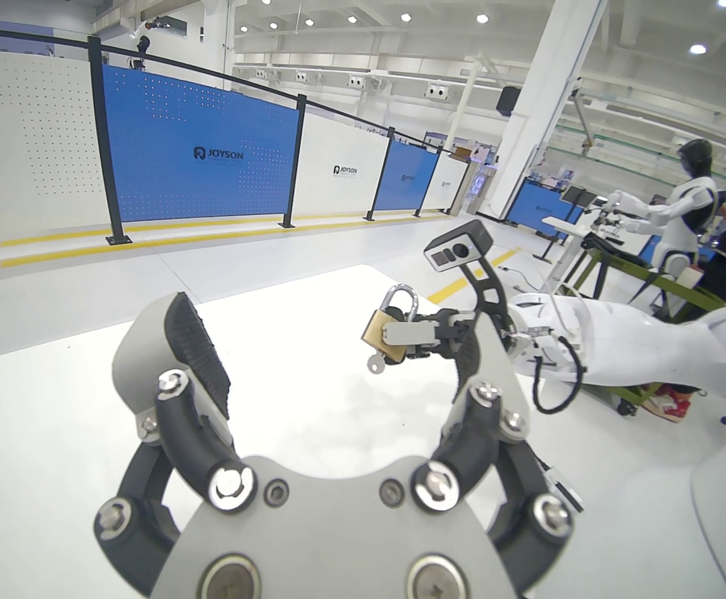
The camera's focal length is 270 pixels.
- Along the viewing direction, how far away is the spot at (208, 202)? Use a full sentence.
- The camera sees the spot at (208, 202) at a depth of 2.16 metres.
- Say the depth of the spot at (388, 75). Use a full sentence.
- The z-distance from the camera to the spot at (388, 75) is 5.57 metres.
- What's the z-distance of the brass padlock located at (376, 334) from the camera? Use a full sentence.
- In camera coordinates, the brass padlock located at (376, 334) has a depth of 0.26 metres.
- Work out how much farther the spot at (460, 159) lies from the camera than the spot at (488, 273) does. Use a full sentence.
- Along the optical axis, the spot at (460, 159) lies beyond the spot at (488, 273) by 4.49 metres.
- How far apart are the brass padlock located at (376, 334) and the spot at (460, 159) in real space, point to point? Use a full sentence.
- distance from the brass padlock located at (376, 334) to the spot at (460, 159) is roughly 5.64 metres
